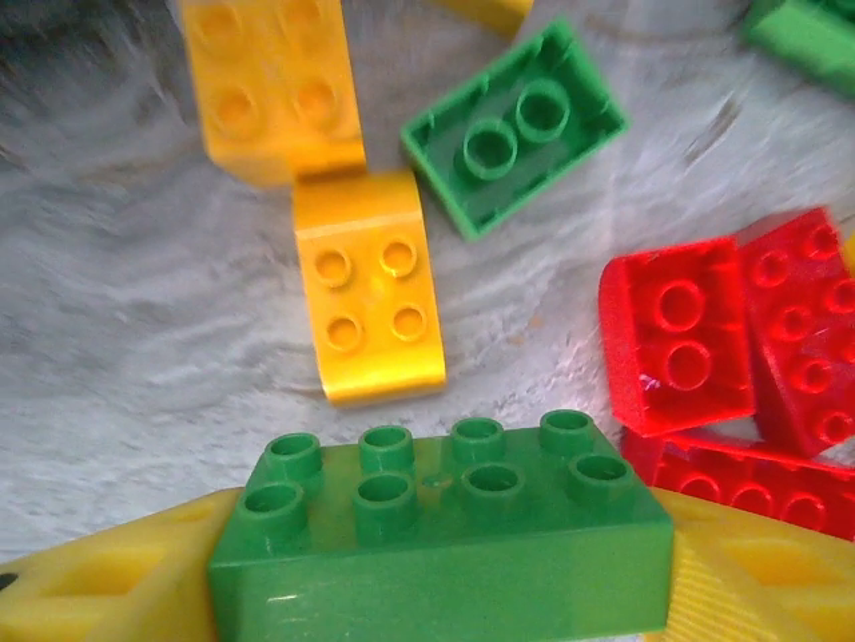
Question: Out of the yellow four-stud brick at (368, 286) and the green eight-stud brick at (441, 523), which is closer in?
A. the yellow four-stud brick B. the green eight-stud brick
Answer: B.

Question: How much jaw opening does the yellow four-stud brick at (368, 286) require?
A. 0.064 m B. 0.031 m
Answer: B.

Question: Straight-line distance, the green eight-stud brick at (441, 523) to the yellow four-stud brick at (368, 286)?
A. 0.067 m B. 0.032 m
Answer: A.

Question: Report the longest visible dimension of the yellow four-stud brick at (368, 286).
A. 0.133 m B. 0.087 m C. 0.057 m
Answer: C.

